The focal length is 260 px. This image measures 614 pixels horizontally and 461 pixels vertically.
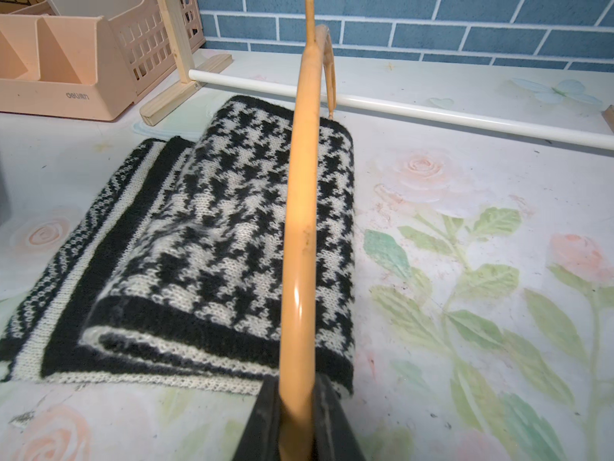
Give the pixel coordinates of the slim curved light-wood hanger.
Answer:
(303, 191)

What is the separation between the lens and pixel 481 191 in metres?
0.284

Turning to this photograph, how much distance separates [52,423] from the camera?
0.140 metres

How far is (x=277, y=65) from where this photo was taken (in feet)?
1.601

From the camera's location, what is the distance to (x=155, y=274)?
12.8 centimetres

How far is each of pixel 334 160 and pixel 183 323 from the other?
0.168m

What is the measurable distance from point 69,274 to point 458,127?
440 millimetres

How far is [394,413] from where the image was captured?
0.155 meters

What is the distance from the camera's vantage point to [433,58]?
52.6cm

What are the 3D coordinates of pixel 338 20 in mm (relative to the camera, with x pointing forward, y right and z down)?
(508, 56, -370)

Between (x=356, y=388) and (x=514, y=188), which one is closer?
(x=356, y=388)

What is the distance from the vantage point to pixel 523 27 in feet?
1.576

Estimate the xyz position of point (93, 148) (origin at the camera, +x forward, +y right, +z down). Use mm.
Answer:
(308, -268, -96)

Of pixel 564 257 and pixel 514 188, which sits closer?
pixel 564 257

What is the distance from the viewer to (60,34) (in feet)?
1.073

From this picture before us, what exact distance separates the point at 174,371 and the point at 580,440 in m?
0.235

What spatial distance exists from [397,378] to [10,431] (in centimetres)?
23.5
